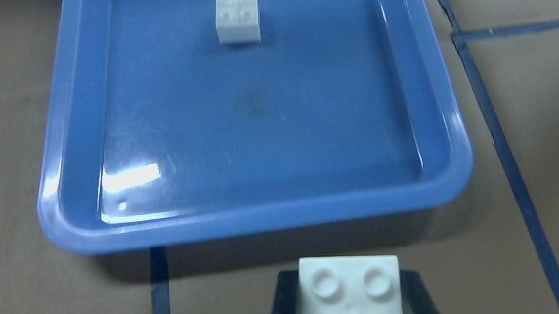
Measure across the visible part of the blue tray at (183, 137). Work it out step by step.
Physical size ≈ 26.4 cm
Edges: (54, 76), (448, 76)
Apparent size = 448 - 54 = 394 px
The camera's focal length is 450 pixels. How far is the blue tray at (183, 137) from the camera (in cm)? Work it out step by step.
Distance = focal length * physical size / apparent size = 450 * 26.4 / 394 = 30.2 cm
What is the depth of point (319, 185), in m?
0.303
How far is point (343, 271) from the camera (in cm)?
14.6
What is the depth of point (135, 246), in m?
0.254
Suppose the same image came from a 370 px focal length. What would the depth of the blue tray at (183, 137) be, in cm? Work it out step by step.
Distance = focal length * physical size / apparent size = 370 * 26.4 / 394 = 24.8 cm
